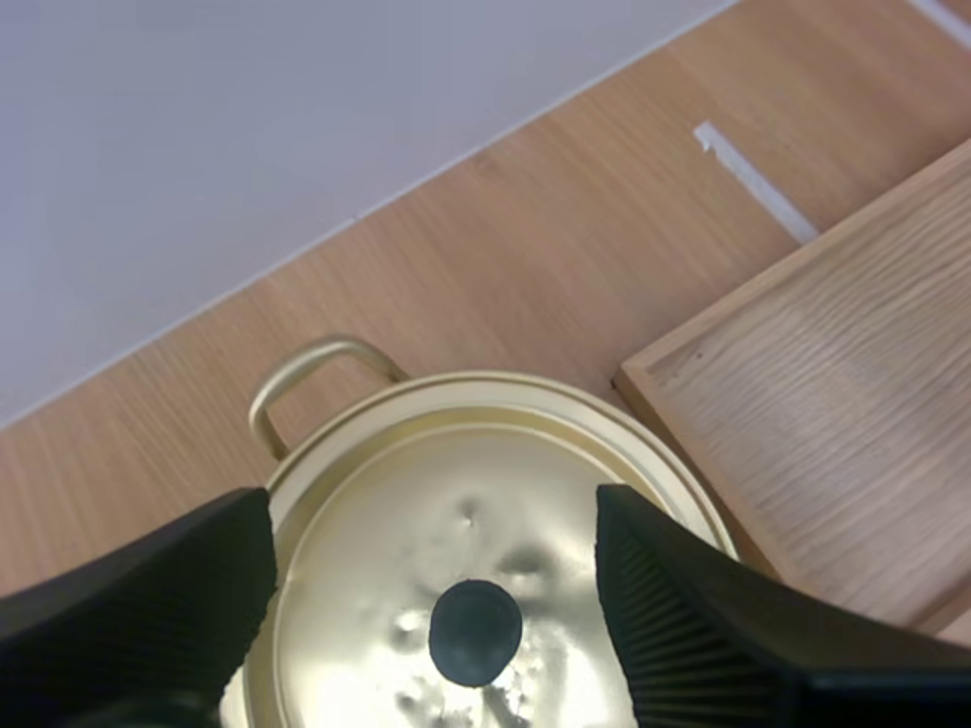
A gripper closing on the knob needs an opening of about 1.0 in.
